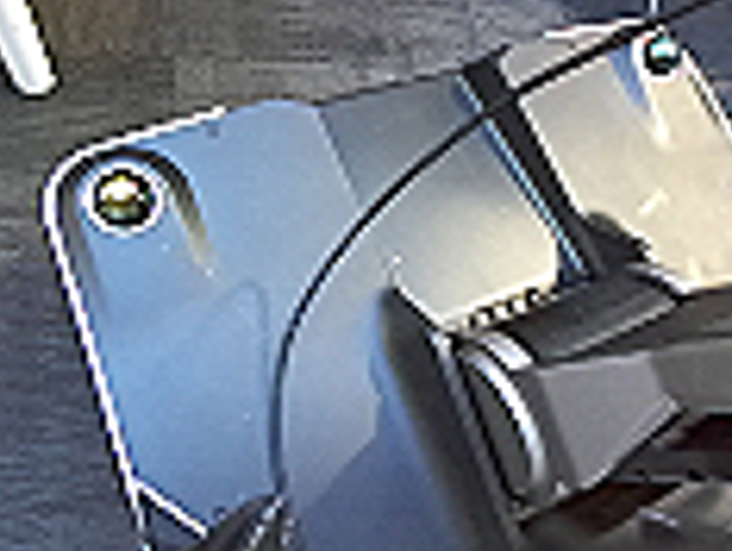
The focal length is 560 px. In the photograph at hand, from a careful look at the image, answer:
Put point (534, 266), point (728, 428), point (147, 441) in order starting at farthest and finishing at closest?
point (534, 266) → point (147, 441) → point (728, 428)

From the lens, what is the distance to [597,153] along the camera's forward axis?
535mm

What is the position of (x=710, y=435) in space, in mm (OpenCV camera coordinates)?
(163, 76, 267)

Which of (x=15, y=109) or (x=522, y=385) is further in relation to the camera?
(x=15, y=109)

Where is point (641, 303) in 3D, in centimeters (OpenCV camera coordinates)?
(18.8, 1.9, 38.6)

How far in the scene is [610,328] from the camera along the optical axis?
365 millimetres

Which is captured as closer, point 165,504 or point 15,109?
point 165,504

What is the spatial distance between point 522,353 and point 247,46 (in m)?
0.589

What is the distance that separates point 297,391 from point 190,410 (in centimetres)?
7.4

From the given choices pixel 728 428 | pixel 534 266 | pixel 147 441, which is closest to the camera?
pixel 728 428

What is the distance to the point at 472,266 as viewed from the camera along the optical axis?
49.3cm

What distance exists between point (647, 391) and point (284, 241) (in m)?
0.268

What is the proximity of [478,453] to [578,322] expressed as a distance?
112 millimetres

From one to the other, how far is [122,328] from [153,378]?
4.1 centimetres

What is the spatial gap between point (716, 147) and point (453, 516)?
0.459 metres

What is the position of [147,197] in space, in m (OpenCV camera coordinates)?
(-0.158, -0.056, 0.402)

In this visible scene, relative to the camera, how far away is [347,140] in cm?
51.7

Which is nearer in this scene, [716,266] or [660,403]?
[660,403]

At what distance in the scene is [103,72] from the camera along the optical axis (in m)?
0.683

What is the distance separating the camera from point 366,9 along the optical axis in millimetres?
822

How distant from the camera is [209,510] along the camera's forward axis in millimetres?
365

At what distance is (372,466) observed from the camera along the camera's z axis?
401 mm

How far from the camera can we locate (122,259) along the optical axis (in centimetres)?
39.4
